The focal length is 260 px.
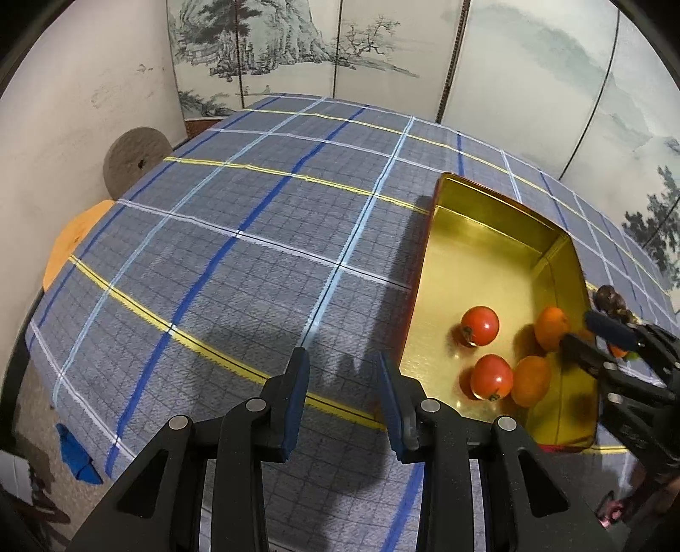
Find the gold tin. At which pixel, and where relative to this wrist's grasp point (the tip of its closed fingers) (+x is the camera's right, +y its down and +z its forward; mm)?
(489, 212), offset (166, -118, 118)

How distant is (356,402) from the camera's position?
159mm

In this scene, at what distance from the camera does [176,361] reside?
161mm

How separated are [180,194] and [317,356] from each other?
10.22 inches

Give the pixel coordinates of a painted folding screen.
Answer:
[340,43]

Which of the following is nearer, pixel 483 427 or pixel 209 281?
pixel 483 427

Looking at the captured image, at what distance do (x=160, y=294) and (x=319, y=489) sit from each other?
0.651ft

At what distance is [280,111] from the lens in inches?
16.61

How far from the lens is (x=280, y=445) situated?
6.2 centimetres

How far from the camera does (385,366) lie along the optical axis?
0.340 ft

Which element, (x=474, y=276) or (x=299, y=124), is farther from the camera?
(x=299, y=124)

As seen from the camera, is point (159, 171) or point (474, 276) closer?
point (474, 276)

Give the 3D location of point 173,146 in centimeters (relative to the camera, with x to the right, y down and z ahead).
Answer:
(-106.7, -89.6, 123.3)

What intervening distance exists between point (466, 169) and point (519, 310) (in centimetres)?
25.0

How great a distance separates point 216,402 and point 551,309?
277 mm

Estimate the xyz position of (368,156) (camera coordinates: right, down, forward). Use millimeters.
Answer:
(39, -183, 330)

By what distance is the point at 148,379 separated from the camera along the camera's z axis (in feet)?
0.49

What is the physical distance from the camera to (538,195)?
1.128ft

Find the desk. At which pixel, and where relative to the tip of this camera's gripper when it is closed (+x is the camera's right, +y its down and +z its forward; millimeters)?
(238,238), offset (-95, -80, 98)

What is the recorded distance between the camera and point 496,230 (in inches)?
10.29
